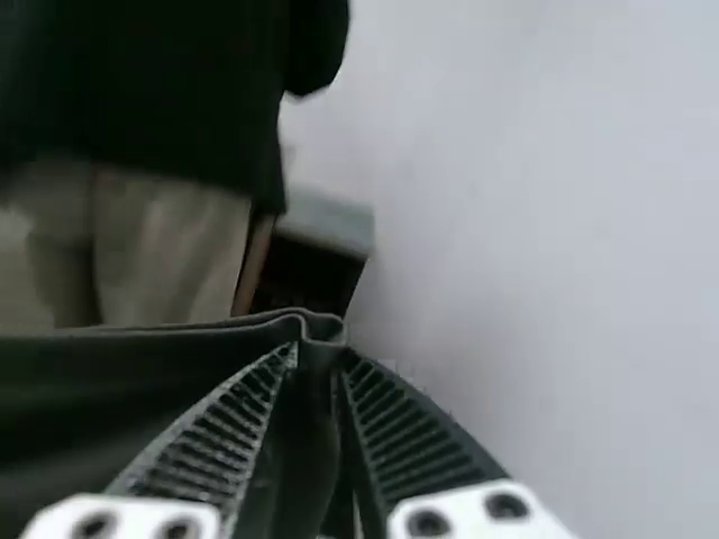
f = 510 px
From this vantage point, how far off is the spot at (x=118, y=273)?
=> about 63.1 centimetres
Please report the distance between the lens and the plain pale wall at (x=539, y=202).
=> about 91.0 centimetres
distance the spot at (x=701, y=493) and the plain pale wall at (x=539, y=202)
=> about 50.7 centimetres
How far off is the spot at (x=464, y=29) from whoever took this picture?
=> about 111.0 centimetres
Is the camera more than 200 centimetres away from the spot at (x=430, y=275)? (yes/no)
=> no
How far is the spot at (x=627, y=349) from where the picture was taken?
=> about 69.6 centimetres
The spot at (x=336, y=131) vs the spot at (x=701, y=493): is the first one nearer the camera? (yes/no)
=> no
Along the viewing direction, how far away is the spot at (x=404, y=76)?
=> about 119.8 centimetres
